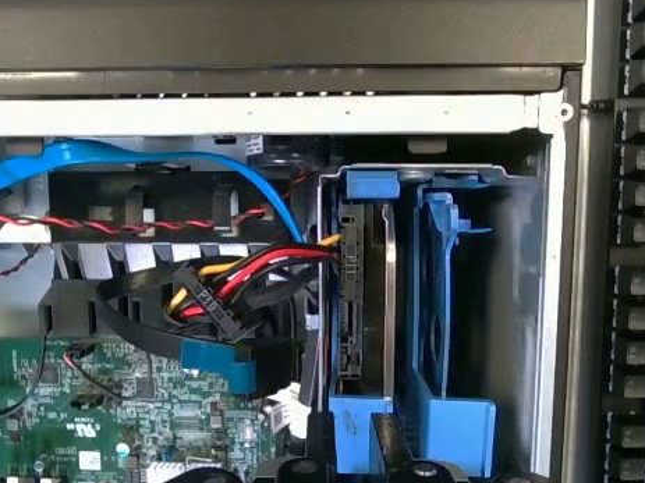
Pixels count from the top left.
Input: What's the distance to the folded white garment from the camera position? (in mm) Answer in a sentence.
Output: I can't spot any folded white garment.
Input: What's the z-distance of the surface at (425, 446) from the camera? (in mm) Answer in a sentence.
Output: The surface at (425, 446) lies at roughly 184 mm from the camera.
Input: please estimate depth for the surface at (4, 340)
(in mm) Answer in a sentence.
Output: The surface at (4, 340) sits 323 mm from the camera.
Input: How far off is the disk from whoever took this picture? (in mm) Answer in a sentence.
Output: The disk appears at a camera distance of 182 mm.
